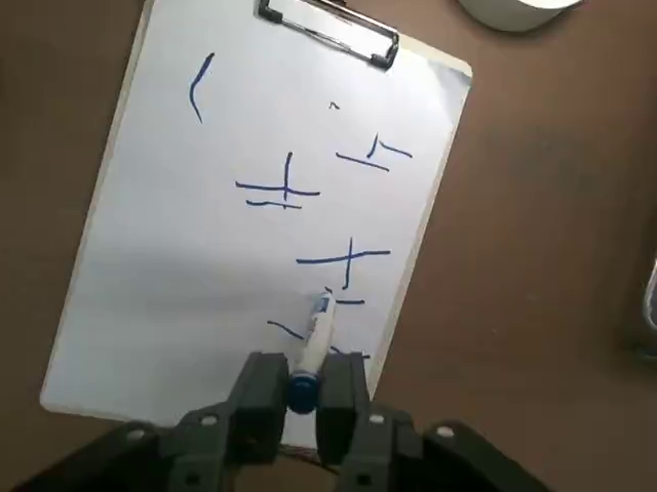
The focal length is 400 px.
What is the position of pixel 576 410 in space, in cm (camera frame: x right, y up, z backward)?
(22.0, -14.4, -35.4)

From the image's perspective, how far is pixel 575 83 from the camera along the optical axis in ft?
1.029

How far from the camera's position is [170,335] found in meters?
0.265

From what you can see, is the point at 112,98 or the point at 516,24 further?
the point at 516,24

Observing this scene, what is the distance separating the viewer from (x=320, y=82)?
0.266m

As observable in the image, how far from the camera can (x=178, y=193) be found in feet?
0.838

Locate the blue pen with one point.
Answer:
(317,341)

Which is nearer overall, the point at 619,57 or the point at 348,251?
the point at 348,251

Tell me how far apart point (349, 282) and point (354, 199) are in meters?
0.060

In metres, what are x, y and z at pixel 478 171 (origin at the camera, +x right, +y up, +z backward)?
(0.113, 0.060, -0.303)

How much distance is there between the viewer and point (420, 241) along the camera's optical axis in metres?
0.298

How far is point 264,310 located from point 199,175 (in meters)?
0.100

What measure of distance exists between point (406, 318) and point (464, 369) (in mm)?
70

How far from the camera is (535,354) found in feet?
1.100

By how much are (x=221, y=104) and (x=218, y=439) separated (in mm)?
218

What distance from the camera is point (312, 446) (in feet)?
0.978

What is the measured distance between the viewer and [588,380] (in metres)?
0.352

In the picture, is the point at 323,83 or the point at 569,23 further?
the point at 569,23
